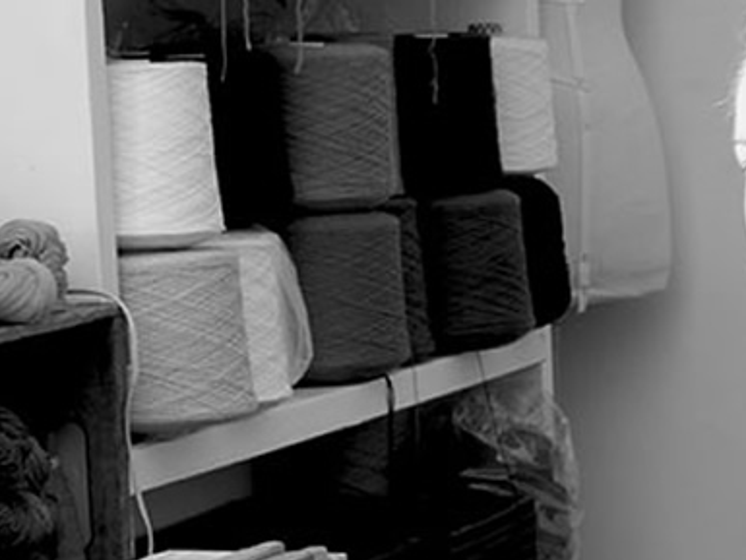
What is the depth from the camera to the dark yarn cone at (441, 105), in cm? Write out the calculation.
Opposite edges: (437, 36), (450, 195)
True size across the view ~ 20.9 cm
Size in the image = sqrt((450 - 437)**2 + (195 - 36)**2) = 160 px
Focal length ~ 2220 px
Depth = focal length * true size / size in the image = 2220 * 20.9 / 160 = 290.0 cm
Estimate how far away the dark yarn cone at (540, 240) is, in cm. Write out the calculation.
Opposite edges: (521, 174), (559, 320)
True size across the view ~ 21.5 cm
Size in the image = sqrt((559 - 521)**2 + (320 - 174)**2) = 151 px
Depth = focal length * true size / size in the image = 2220 * 21.5 / 151 = 316.1 cm
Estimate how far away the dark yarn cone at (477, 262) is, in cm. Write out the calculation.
Opposite edges: (467, 194), (486, 348)
True size across the view ~ 20.6 cm
Size in the image = sqrt((486 - 467)**2 + (348 - 194)**2) = 155 px
Depth = focal length * true size / size in the image = 2220 * 20.6 / 155 = 295.0 cm
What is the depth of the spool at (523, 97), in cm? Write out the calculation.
Opposite edges: (518, 37), (530, 174)
True size across the view ~ 19.0 cm
Size in the image = sqrt((530 - 518)**2 + (174 - 37)**2) = 138 px
Depth = focal length * true size / size in the image = 2220 * 19.0 / 138 = 305.7 cm
